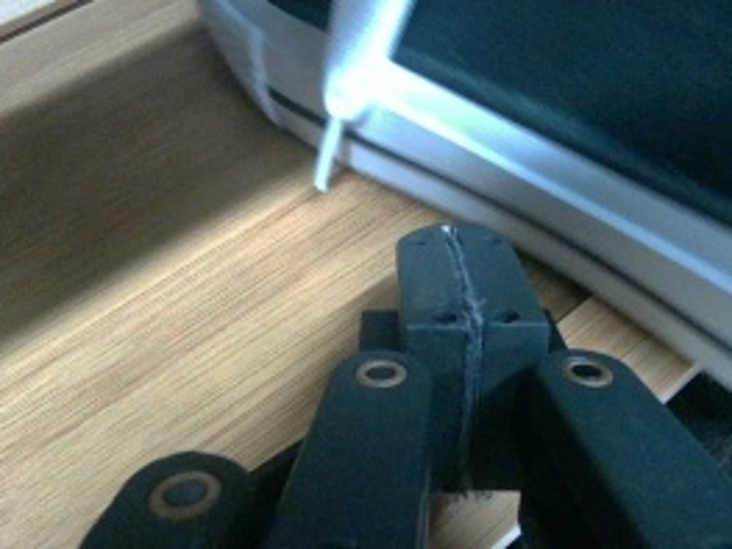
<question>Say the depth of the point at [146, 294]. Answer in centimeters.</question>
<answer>12.8 cm</answer>
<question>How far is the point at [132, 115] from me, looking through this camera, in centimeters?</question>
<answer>16.3 cm</answer>
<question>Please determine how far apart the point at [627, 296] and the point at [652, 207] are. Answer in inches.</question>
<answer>0.7 in</answer>
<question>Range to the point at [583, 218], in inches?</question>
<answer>4.2 in</answer>
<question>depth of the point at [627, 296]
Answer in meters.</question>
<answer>0.109 m</answer>
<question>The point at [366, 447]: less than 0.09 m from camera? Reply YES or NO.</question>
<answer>YES</answer>
